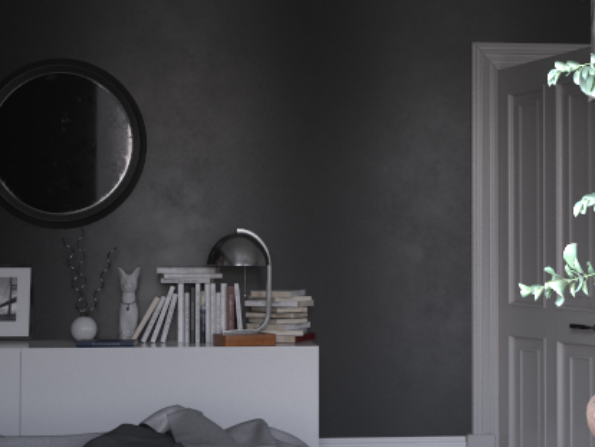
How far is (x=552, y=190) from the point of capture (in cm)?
664

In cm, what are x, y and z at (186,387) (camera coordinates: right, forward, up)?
(-55, 633, -81)

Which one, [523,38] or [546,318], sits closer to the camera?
[546,318]

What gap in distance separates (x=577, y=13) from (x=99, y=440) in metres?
4.24

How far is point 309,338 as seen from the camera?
6773 mm

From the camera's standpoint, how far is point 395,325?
710 centimetres

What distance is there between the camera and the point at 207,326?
6.67m

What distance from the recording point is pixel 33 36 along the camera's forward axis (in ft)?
22.7

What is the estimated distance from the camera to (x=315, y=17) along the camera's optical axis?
7088mm

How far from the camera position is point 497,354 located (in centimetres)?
715

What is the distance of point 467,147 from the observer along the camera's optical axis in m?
7.16

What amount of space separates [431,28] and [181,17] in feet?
4.59

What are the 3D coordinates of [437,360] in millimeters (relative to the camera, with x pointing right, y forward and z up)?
(782, 7116, -762)

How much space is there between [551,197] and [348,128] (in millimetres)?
1196

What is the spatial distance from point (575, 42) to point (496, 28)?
0.46 meters

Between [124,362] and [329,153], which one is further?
[329,153]

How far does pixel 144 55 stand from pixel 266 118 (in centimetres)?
75

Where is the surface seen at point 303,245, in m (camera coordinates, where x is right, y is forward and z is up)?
(0.04, 7.06, -0.12)

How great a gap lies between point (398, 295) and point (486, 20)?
1.62 metres

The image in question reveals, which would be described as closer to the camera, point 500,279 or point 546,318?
point 546,318

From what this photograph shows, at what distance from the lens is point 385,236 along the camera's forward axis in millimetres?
7104
